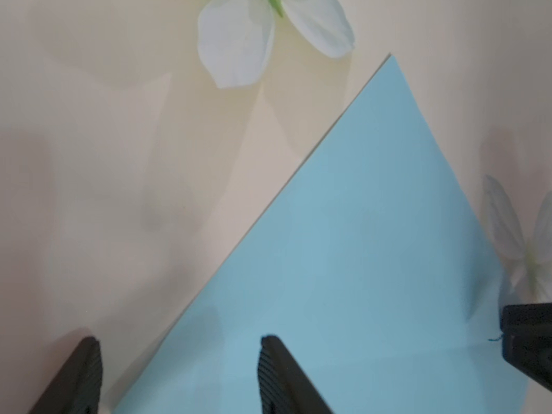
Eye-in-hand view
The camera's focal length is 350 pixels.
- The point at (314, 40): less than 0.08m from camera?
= no
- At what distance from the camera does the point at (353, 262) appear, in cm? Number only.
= 16.8
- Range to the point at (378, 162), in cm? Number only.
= 18.3
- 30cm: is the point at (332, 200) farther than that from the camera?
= no
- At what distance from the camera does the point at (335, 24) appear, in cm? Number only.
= 17.1
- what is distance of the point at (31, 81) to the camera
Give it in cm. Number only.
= 8.3
